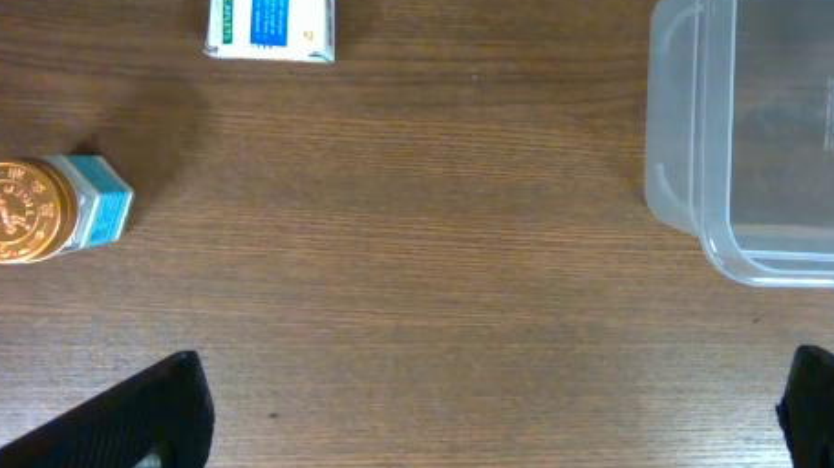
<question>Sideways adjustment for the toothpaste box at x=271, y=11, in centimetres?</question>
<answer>9.4 left</answer>
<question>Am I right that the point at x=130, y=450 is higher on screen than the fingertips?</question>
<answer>no</answer>
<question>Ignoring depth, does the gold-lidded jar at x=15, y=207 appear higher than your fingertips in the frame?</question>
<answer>yes</answer>
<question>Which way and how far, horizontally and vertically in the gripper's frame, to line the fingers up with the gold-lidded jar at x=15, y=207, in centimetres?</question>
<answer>17.8 left, 3.4 down</answer>
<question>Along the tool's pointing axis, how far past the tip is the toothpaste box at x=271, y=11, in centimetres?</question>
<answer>17.4</answer>
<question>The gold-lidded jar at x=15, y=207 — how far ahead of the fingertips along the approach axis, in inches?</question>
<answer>4.5</answer>
